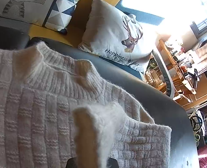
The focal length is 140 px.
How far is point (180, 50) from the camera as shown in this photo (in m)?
1.224

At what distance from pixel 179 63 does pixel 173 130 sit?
3.127 ft

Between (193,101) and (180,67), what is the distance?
114.7cm

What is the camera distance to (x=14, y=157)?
11.0 cm

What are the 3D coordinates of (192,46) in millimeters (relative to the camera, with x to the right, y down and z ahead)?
(1132, -540, 1415)

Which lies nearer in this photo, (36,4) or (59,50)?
(59,50)

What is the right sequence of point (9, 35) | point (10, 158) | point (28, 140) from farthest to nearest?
point (9, 35) → point (28, 140) → point (10, 158)

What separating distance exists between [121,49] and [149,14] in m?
0.377

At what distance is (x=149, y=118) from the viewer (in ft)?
1.034

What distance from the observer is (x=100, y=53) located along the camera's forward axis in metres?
0.690

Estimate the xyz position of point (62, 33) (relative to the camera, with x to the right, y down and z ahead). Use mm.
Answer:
(-200, -263, 630)

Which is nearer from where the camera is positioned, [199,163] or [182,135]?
[182,135]

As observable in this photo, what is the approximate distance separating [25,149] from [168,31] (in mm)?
1476

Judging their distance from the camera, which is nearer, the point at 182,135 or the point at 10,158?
the point at 10,158

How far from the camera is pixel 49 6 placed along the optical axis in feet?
1.634

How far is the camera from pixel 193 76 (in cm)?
122.8

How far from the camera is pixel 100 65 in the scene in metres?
0.333

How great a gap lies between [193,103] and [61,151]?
2.289 metres

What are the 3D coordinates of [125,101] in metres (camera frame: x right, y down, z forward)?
(0.049, 0.039, 0.295)

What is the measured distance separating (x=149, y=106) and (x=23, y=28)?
0.600m

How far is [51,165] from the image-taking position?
0.131m

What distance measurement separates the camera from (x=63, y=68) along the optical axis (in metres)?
0.231

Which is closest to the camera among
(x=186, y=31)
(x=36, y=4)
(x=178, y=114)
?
(x=36, y=4)
